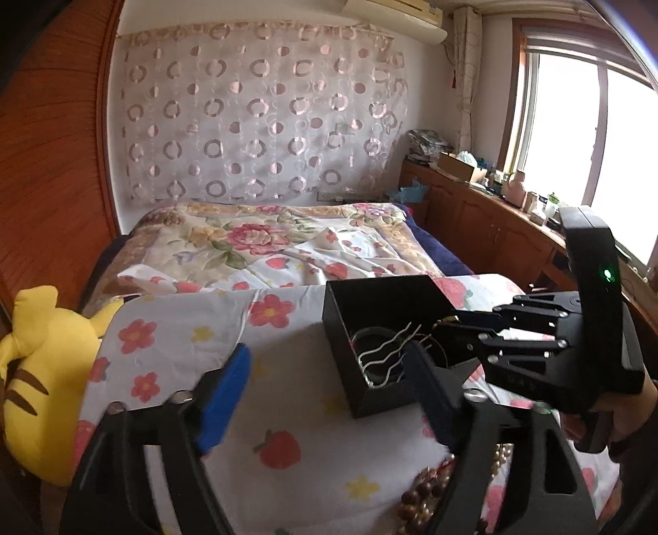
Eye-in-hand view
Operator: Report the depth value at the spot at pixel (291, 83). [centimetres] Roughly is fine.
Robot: Approx. 142 centimeters.
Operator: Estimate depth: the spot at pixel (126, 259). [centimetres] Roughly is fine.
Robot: Approx. 70 centimeters.
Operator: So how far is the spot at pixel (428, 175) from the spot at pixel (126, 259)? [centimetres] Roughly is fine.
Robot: Approx. 203 centimeters.
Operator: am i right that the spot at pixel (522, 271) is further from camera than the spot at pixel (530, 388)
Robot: Yes.
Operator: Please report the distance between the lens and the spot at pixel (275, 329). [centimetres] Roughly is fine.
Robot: Approx. 27 centimeters.
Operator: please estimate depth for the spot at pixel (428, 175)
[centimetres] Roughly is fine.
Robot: Approx. 179 centimeters.
